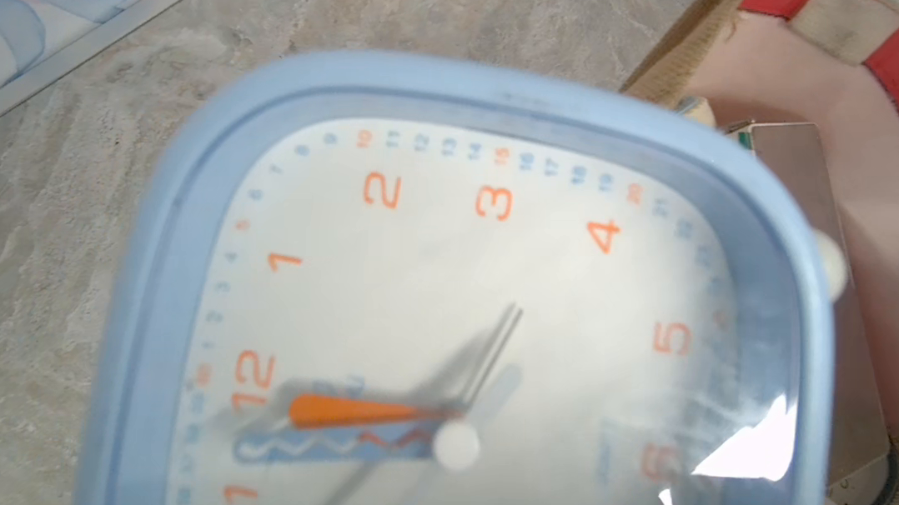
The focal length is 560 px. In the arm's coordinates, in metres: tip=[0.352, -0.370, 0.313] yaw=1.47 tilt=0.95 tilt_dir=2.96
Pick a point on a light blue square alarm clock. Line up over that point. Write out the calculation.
Light blue square alarm clock: at (450, 361)
Spot straight below the gripper: (461, 493)
Offset right in the image ≈ -0.004 m
Offset up in the image ≈ 0.015 m
Image right, in the arm's axes = (cos(yaw), sin(yaw)) = (cos(1.47), sin(1.47)) = (0.101, 0.995)
Image up, in the arm's axes = (-sin(yaw), cos(yaw)) = (-0.995, 0.101)
Move = offset right * image right + offset up * image up = -0.004 * (0.101, 0.995) + 0.015 * (-0.995, 0.101) = (-0.015, -0.002) m
Target = tip + move = (0.352, -0.370) + (-0.015, -0.002) = (0.337, -0.372) m
Length of the move = sqrt((-0.015)^2 + (-0.002)^2) = 0.015 m
Lined up to begin with (within 0.02 m)? 0.015 < 0.02, so yes
